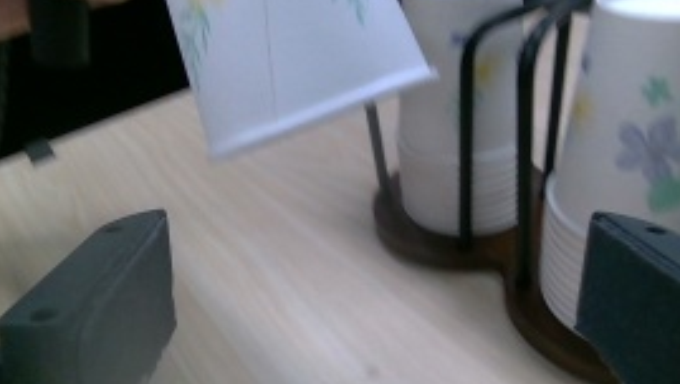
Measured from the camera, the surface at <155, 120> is 517 millimeters away.
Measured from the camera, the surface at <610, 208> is 192 millimeters away.
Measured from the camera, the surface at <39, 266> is 348 millimeters away.
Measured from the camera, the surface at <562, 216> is 214 millimeters away.
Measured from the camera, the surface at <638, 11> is 167 millimeters away.
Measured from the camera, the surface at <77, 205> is 405 millimeters away.
